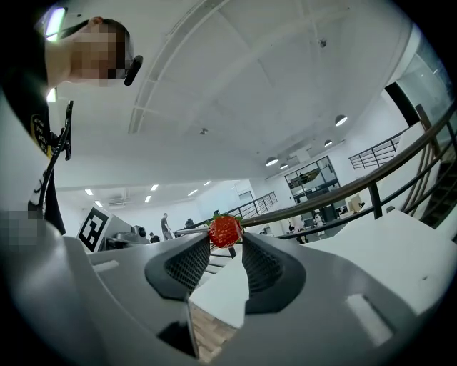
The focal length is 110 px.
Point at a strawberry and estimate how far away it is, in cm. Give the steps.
Position in the image: (224, 229)
Endpoints: (218, 247), (233, 217)
Size in the image = sqrt((233 - 218)^2 + (247 - 217)^2) = 34 px
Physical size: about 3.1 cm
Depth = focal length * physical size / size in the image = 110 * 3.1 / 34 = 10.0 cm
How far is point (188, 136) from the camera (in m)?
3.206
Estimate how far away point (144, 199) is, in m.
5.619
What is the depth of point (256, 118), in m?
3.447
